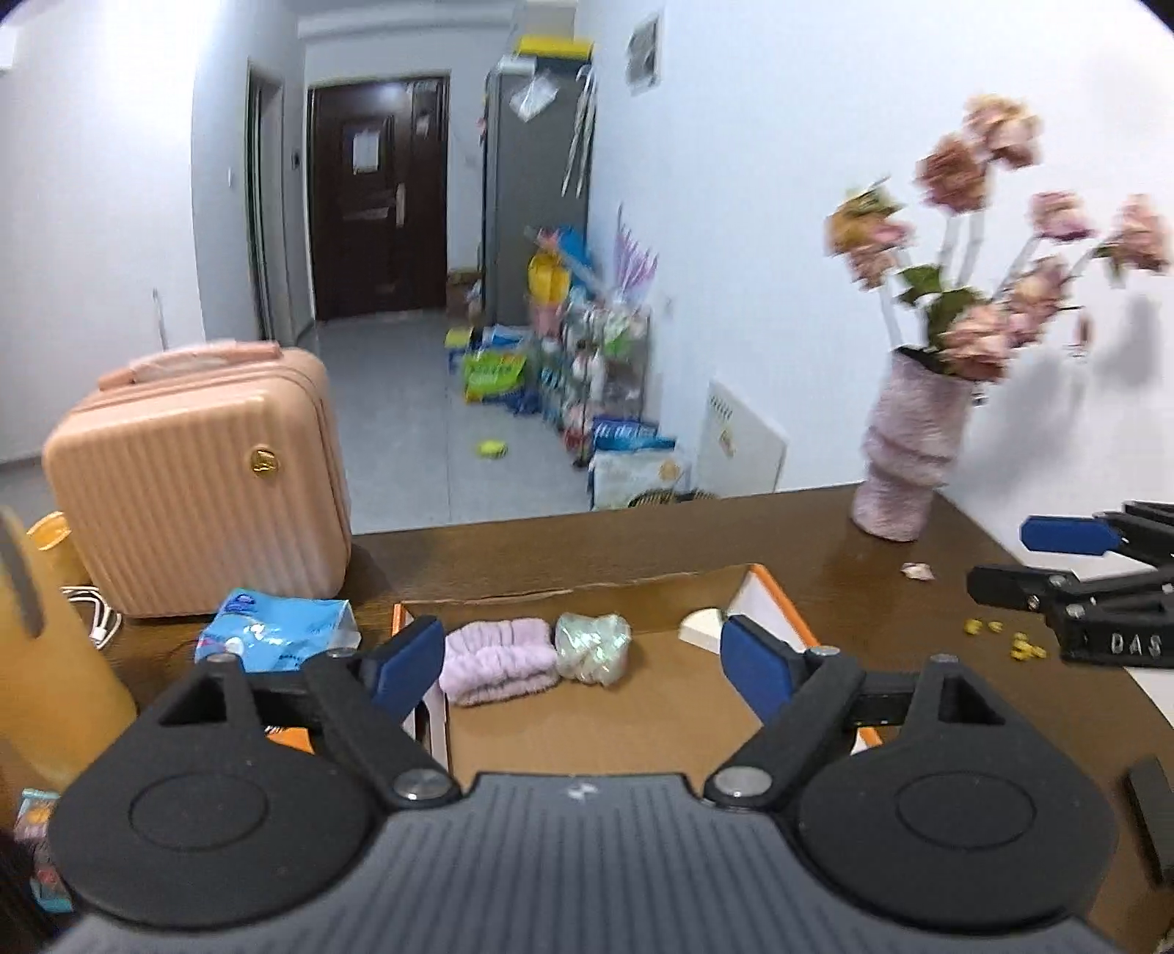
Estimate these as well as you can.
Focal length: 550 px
Trading the positions of the blue tissue pack and the white wedge sponge, which of them, the blue tissue pack or the white wedge sponge, moves to the right? Answer in JSON.
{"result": "the blue tissue pack"}
If this image were displayed normally, would the blue tissue pack show up on the right or left half? Answer in JSON.
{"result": "left"}
A puck slides from the pink suitcase at x=197, y=478 horizontally toward the left border of the image. Will it go over the image's central vertical line? Answer in JSON.
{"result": "no"}
Hauling the fluffy pink headband over to the white wedge sponge, which side of the fluffy pink headband is the trailing side, left or right? Answer in JSON.
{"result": "left"}
